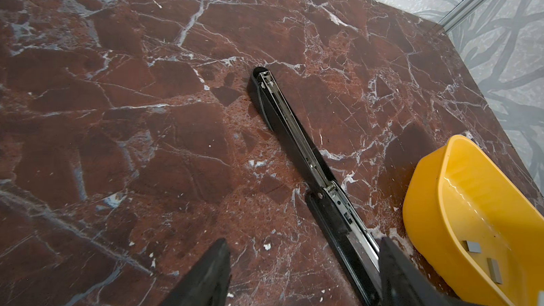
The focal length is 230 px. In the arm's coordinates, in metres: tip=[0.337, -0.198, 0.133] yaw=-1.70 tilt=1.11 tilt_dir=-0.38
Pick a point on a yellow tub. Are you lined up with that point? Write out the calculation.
Yellow tub: at (463, 203)
Where the gripper would land if lowered straight down: (234, 268)
Gap right in the image ≈ 0.329 m
Gap up in the image ≈ 0.079 m
Image right, in the arm's axes = (cos(yaw), sin(yaw)) = (cos(-1.70), sin(-1.70)) = (-0.129, -0.992)
Image up, in the arm's axes = (-sin(yaw), cos(yaw)) = (0.992, -0.129)
Move = gap right * image right + gap up * image up = 0.329 * (-0.129, -0.992) + 0.079 * (0.992, -0.129) = (0.036, -0.337) m
Goal = tip + move = (0.337, -0.198) + (0.036, -0.337) = (0.373, -0.535) m
Distance to move = sqrt(0.036^2 + (-0.337)^2) = 0.339 m
Lined up (within 0.02 m)? 0.339 >= 0.02, so no
